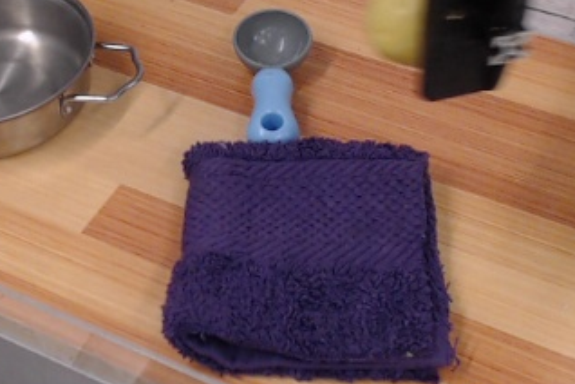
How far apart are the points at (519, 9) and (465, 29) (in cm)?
1.9
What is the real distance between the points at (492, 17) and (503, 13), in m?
0.004
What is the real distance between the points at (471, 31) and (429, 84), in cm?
3.3
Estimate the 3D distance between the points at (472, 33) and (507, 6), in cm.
2.3
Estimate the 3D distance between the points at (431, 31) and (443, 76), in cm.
1.5
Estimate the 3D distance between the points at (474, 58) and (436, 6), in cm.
3.0
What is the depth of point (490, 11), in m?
0.315
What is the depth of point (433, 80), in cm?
35.2
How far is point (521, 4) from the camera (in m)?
0.327
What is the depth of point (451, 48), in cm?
33.3
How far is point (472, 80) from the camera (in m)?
0.358
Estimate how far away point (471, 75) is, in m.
0.356
